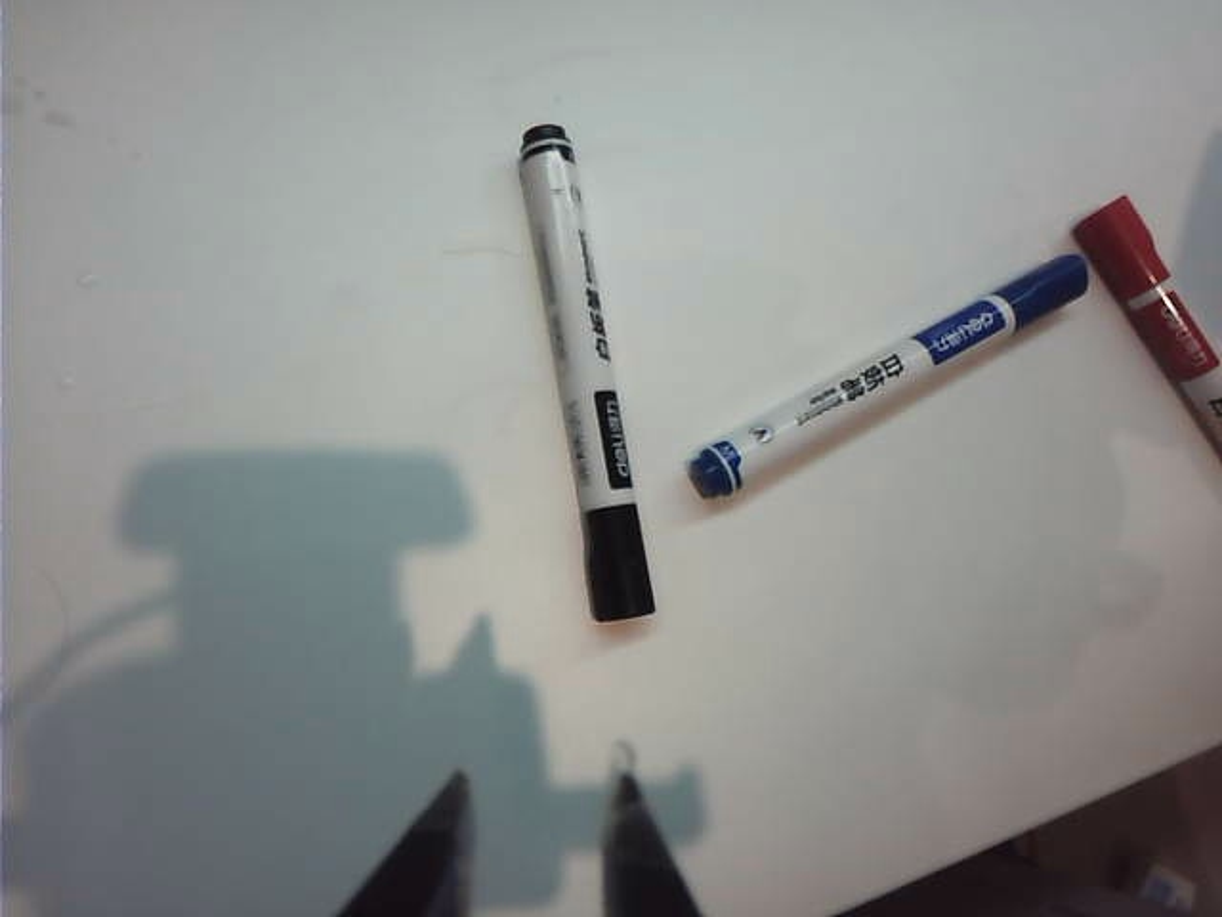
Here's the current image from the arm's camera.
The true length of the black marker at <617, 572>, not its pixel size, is 0.145 meters.
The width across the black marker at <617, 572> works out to 0.015 meters.
